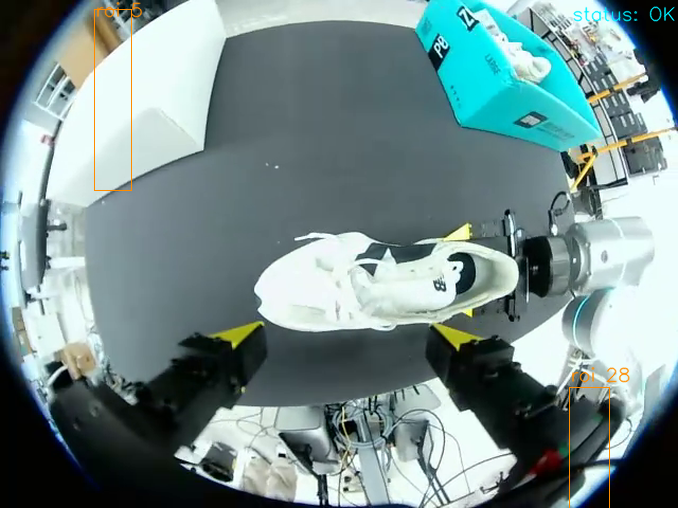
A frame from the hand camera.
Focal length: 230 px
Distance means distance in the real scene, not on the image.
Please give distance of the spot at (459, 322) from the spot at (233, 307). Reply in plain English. The spot at (459, 322) and the spot at (233, 307) are 32.9 cm apart.
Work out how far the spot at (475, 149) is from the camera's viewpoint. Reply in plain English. In camera coordinates, the spot at (475, 149) has a depth of 30.1 cm.
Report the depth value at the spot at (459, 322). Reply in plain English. The camera is separated from the spot at (459, 322) by 29.7 cm.
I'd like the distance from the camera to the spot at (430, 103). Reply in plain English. The camera's distance to the spot at (430, 103) comes out to 29.3 cm.
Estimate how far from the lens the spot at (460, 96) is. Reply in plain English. From the viewpoint of this photo, the spot at (460, 96) is 26.1 cm away.
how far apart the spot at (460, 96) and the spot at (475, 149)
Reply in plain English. Between the spot at (460, 96) and the spot at (475, 149), the distance is 9.7 cm.
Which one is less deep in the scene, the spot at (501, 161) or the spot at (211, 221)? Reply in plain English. For the spot at (501, 161) versus the spot at (211, 221), closer to the camera is the spot at (211, 221).
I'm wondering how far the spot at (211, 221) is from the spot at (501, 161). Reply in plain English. The distance of the spot at (501, 161) from the spot at (211, 221) is about 48.3 cm.
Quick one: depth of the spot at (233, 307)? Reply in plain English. Seen from the camera, the spot at (233, 307) lies at a depth of 26.8 cm.
